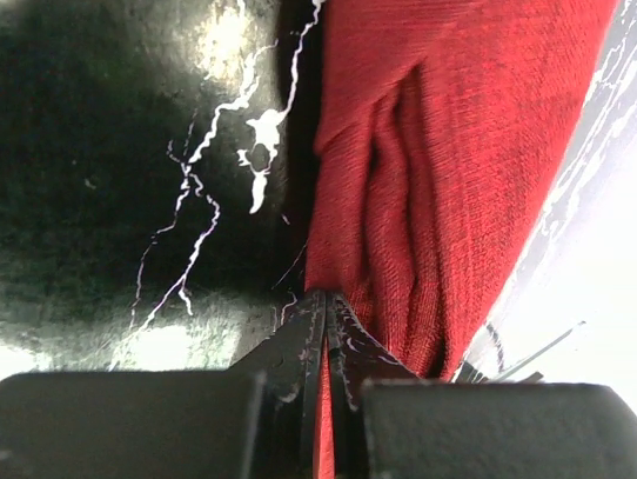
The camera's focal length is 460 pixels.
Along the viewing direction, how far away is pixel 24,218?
About 8.3 centimetres
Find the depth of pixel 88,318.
About 10.2 centimetres
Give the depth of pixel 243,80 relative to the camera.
About 9.7 centimetres
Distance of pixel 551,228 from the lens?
About 29.6 centimetres
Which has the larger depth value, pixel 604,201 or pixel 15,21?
Pixel 604,201
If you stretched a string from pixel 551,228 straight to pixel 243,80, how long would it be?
About 26.3 centimetres
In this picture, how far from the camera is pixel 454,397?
About 3.3 centimetres
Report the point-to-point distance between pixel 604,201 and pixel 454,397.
About 38.7 centimetres
